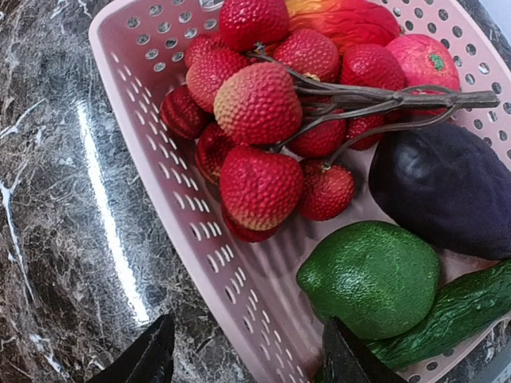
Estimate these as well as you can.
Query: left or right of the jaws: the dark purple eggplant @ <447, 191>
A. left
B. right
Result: B
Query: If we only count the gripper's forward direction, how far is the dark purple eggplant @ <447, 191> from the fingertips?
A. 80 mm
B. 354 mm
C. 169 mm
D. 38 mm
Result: D
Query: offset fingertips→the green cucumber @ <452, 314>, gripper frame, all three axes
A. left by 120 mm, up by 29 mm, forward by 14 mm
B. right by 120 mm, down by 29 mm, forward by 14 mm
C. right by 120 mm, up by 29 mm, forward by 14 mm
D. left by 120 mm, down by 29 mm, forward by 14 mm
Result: B
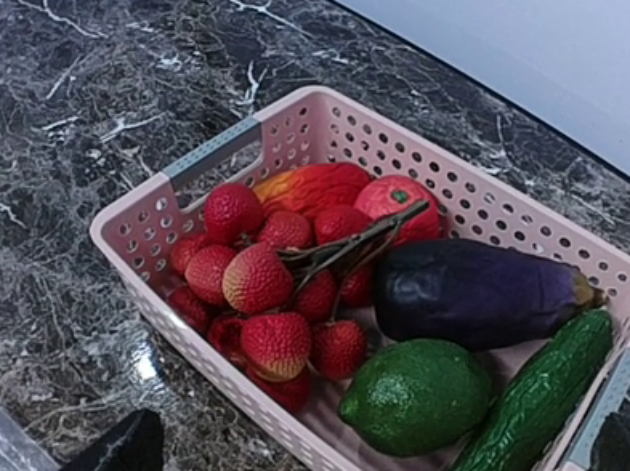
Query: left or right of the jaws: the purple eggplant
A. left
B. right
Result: B
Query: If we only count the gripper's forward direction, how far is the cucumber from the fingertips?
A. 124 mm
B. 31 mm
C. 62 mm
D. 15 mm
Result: A
